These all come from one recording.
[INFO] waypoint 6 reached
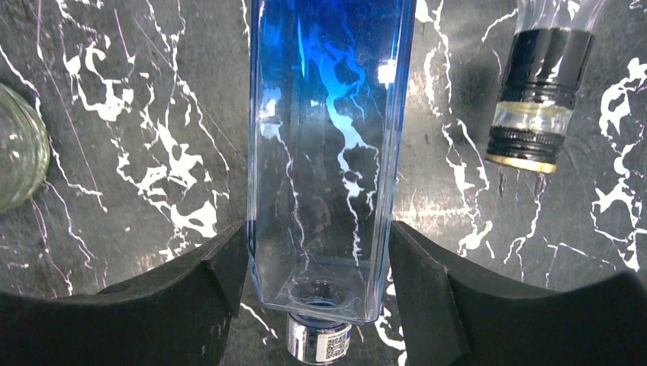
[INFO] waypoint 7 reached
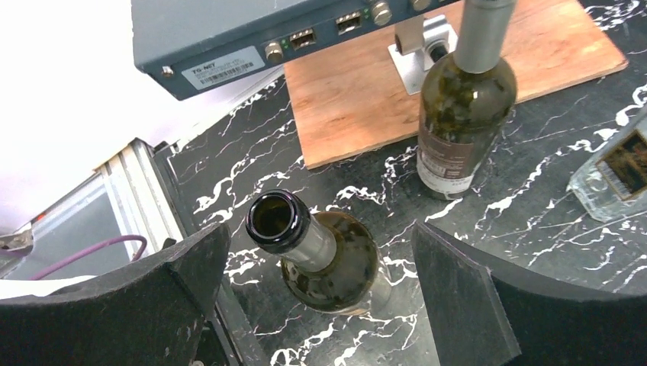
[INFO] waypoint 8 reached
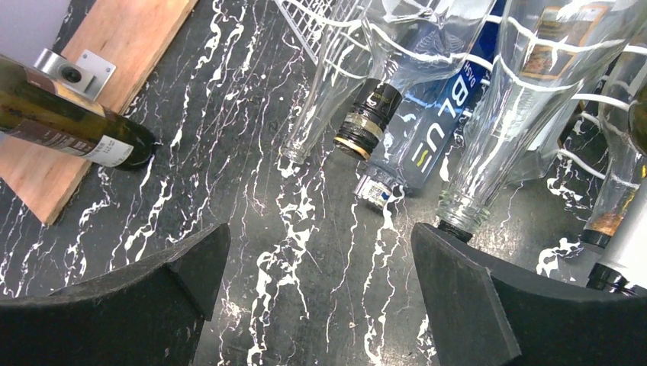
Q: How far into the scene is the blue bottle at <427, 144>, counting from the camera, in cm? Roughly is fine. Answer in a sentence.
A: The camera sees the blue bottle at <427, 144> at a depth of 30 centimeters.
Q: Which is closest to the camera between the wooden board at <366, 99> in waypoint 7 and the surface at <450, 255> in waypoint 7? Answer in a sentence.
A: Comparing how far the wooden board at <366, 99> in waypoint 7 and the surface at <450, 255> in waypoint 7 are from the camera, the nearer is the surface at <450, 255> in waypoint 7.
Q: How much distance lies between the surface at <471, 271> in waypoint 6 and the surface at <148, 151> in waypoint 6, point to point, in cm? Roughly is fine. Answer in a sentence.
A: The real-world distance between the surface at <471, 271> in waypoint 6 and the surface at <148, 151> in waypoint 6 is approximately 18 centimeters.
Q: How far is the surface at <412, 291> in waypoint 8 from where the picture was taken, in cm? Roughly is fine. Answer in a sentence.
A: From the look of it, the surface at <412, 291> in waypoint 8 is 33 centimeters from the camera.
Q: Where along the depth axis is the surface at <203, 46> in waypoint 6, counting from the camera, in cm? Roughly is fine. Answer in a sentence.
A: Looking through the camera, the surface at <203, 46> in waypoint 6 is about 18 centimeters away.
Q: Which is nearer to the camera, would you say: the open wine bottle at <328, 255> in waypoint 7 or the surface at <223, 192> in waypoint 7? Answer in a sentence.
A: When the open wine bottle at <328, 255> in waypoint 7 and the surface at <223, 192> in waypoint 7 are compared by distance to the camera, the closer is the open wine bottle at <328, 255> in waypoint 7.
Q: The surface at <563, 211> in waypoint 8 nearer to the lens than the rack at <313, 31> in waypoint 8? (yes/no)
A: yes
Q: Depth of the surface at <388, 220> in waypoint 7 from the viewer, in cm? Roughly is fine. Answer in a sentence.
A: The surface at <388, 220> in waypoint 7 appears at a camera distance of 43 centimeters.
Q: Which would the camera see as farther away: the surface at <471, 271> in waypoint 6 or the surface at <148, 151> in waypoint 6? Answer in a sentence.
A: Comparing the surface at <148, 151> in waypoint 6 and the surface at <471, 271> in waypoint 6, the more distant object is the surface at <148, 151> in waypoint 6.
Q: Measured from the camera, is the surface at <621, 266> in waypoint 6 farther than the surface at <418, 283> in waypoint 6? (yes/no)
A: yes
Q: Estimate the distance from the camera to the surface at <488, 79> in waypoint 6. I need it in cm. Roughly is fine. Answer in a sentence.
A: The distance between the lens and the surface at <488, 79> in waypoint 6 is 18 centimeters.
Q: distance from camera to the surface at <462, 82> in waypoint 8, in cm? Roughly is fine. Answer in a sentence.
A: The scene depth at the surface at <462, 82> in waypoint 8 is 30 centimeters.
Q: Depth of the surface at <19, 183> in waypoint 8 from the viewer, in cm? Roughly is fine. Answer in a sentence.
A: The depth of the surface at <19, 183> in waypoint 8 is 55 centimeters.
